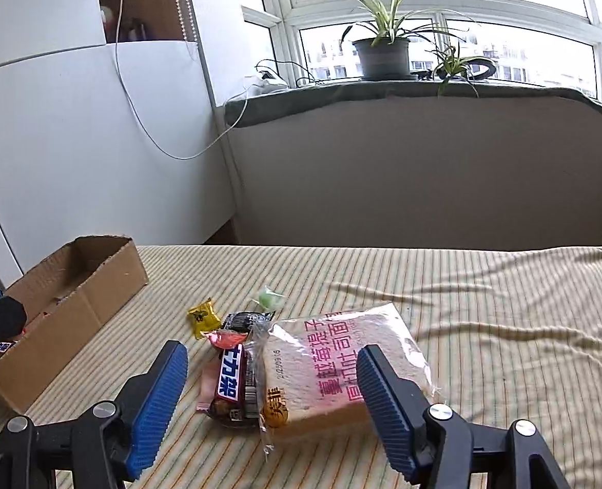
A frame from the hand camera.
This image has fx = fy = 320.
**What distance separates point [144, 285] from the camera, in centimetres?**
The camera is 37.1 cm from point [144, 285].

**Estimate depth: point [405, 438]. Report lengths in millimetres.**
It's 66 mm away.

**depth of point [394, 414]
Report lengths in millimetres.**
Depth: 75 mm.

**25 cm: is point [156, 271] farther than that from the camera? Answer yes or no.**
yes

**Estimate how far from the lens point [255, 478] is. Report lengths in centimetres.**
That's 15.1 cm.

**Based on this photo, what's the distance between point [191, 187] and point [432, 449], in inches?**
Roughly 29.1 in.

